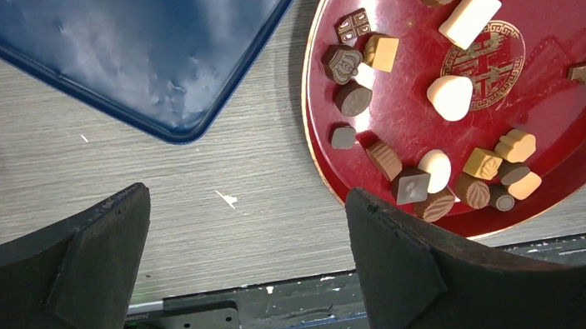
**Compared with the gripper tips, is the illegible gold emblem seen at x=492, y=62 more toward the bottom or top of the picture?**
Top

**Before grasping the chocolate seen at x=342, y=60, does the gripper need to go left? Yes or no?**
No

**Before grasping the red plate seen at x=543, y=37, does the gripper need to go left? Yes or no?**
No

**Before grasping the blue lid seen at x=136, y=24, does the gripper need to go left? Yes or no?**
Yes

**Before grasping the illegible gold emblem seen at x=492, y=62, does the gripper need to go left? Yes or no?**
No

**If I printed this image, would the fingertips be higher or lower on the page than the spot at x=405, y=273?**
Higher

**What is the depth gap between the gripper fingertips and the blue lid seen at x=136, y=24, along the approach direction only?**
About 130 mm

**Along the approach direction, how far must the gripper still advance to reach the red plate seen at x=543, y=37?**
About 160 mm

